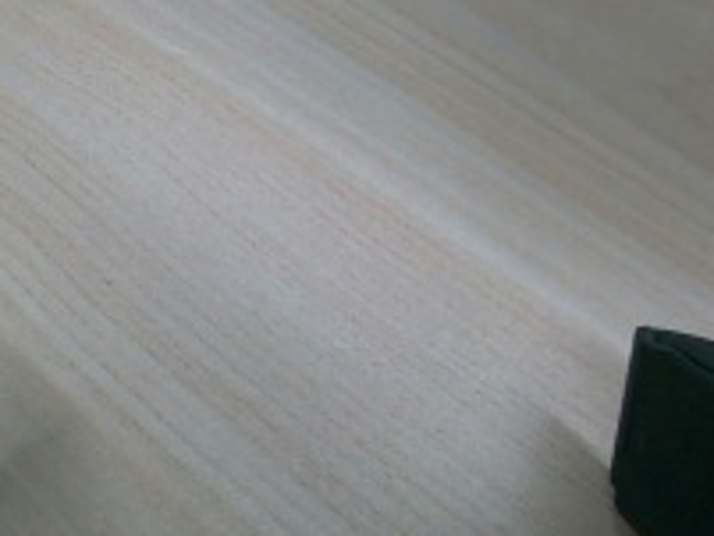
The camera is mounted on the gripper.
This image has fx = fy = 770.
> If you stretched a string from pixel (79, 409) straight to pixel (555, 26), how long would it be?
112 millimetres.
> From this vantage point, how far off is pixel (339, 378)?
110 millimetres.
> Give me the depth of pixel (555, 26).
154 millimetres.
